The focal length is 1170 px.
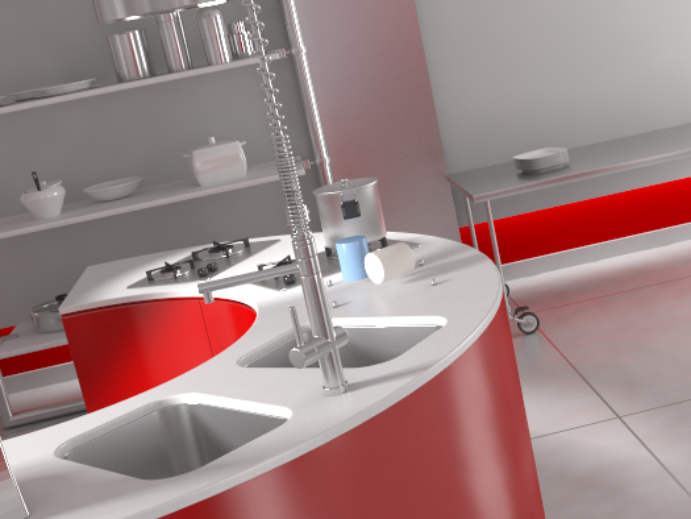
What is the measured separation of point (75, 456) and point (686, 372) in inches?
107

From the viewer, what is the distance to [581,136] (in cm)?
579

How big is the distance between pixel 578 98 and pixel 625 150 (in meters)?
0.52

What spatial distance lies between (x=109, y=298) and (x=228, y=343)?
419 mm

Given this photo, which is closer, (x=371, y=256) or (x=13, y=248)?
(x=371, y=256)

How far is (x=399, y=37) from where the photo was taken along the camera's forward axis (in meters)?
5.56

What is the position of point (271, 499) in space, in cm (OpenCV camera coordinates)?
(-12, 40, 196)

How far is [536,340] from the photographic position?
511 centimetres

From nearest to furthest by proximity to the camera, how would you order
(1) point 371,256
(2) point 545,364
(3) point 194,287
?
(1) point 371,256 → (3) point 194,287 → (2) point 545,364

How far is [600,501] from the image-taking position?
136 inches

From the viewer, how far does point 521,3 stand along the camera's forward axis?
5.64 metres

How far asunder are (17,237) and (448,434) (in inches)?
152

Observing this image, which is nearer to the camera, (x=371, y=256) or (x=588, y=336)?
(x=371, y=256)

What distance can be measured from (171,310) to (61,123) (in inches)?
95.8

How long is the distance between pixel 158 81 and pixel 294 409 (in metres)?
3.11

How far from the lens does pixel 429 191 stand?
5717 mm

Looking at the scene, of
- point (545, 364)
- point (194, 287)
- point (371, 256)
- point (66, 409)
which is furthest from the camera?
point (66, 409)

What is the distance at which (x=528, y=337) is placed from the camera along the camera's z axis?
517cm

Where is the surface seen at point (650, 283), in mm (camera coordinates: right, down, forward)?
(1484, 119, 5571)

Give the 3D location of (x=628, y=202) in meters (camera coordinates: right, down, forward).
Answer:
(1.52, -0.31, 6.18)

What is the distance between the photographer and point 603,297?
5528mm

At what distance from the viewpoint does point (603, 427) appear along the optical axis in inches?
158
